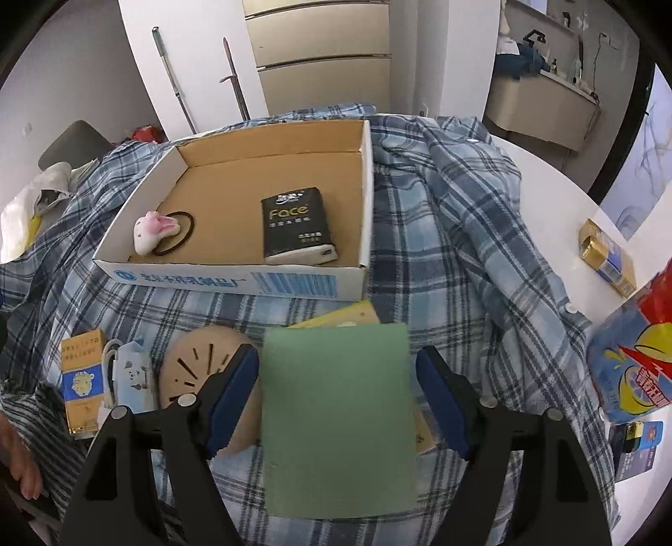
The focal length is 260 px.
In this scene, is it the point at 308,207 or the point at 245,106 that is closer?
the point at 308,207

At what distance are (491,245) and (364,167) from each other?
0.403 feet

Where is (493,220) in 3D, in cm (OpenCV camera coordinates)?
(10.8, -4.1, 15.0)

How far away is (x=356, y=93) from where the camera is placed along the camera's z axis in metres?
0.846

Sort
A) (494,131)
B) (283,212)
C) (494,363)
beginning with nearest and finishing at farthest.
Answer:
(494,363), (283,212), (494,131)

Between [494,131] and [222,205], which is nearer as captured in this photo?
[222,205]

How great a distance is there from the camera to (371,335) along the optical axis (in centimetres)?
12.1

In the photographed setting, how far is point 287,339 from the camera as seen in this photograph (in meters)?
0.117

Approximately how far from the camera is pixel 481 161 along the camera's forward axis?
18.3cm

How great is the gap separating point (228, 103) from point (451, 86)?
1275 mm

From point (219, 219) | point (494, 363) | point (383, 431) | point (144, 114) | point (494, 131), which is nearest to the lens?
point (383, 431)

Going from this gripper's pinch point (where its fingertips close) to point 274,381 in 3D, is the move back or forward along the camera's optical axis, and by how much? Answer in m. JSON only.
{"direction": "back", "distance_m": 0.023}

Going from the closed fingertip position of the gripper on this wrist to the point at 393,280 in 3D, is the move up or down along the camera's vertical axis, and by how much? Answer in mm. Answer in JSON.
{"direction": "up", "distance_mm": 36}

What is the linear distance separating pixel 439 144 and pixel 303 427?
235mm

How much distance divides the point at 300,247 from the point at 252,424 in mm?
112

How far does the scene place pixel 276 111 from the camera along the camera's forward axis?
916 mm

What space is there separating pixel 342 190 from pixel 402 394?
178 millimetres

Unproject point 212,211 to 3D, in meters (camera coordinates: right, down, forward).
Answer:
(-0.120, -0.067, 0.226)

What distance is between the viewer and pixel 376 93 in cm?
83.6

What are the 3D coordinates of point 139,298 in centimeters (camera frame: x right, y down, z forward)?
(-17.6, 1.6, 18.3)

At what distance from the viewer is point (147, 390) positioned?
11.0 centimetres

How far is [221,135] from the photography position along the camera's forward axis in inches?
9.62

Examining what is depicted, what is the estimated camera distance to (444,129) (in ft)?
0.927

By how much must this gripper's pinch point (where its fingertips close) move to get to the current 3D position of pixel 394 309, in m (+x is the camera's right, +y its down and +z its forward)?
(0.037, -0.018, 0.034)

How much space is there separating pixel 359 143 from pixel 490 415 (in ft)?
0.862

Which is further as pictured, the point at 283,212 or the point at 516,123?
the point at 516,123

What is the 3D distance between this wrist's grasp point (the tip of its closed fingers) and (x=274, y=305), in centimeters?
6.2
